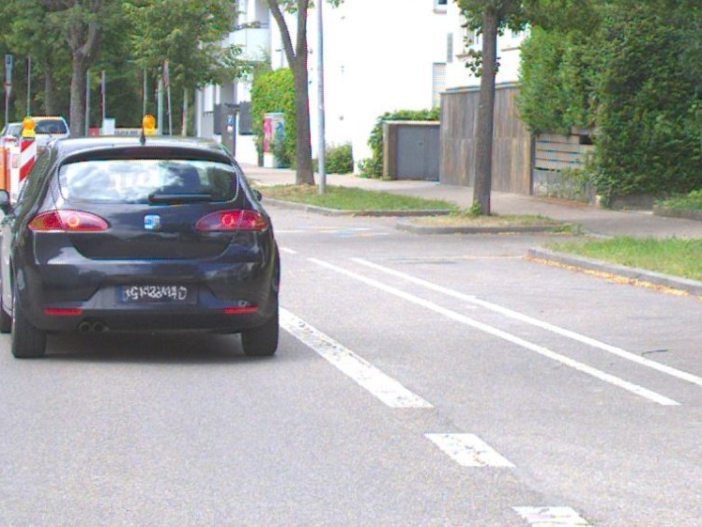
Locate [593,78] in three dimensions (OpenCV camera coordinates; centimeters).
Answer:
(406, -306, 5360)

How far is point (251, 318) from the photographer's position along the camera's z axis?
19841 millimetres

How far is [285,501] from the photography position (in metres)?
13.3

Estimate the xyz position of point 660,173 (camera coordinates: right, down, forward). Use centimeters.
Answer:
(503, -145, 5223)

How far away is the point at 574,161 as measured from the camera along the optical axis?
188 feet

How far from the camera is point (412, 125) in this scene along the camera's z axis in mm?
79716

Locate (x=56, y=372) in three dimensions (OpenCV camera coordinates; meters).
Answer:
(-1.82, 0.67, 19.97)

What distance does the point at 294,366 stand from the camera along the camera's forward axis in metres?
20.1

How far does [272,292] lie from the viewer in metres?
19.8

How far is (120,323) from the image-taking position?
19508 mm

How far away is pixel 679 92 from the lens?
52138mm

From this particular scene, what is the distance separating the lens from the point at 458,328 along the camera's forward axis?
81.3 ft
